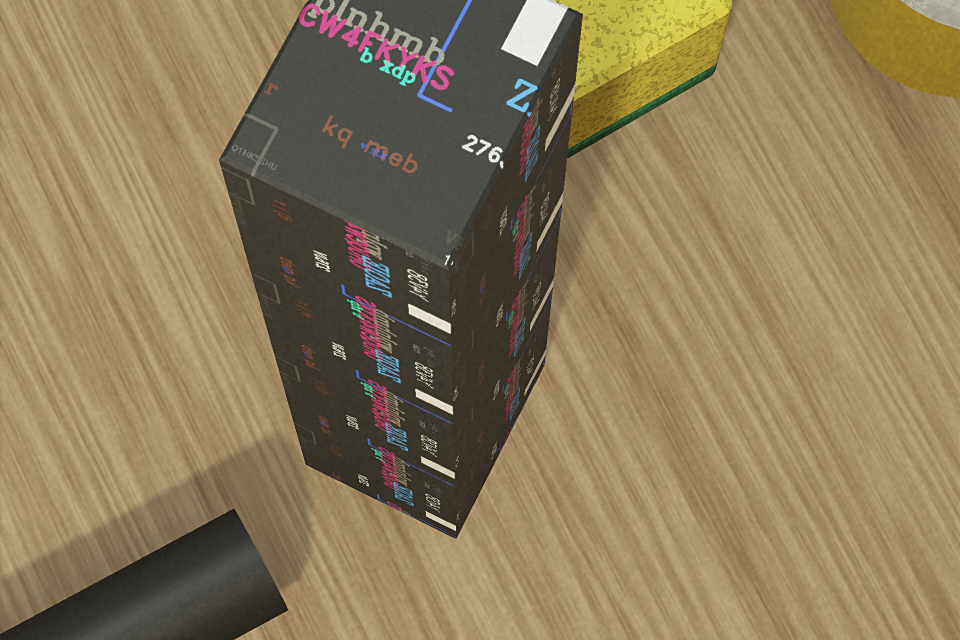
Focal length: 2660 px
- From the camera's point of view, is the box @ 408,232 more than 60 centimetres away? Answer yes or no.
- no
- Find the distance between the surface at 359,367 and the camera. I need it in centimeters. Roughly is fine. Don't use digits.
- forty-six centimetres
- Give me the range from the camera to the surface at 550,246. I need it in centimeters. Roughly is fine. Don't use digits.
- forty-nine centimetres
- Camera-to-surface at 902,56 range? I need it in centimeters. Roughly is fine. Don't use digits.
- fifty-nine centimetres
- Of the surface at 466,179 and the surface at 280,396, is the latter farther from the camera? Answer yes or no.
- yes
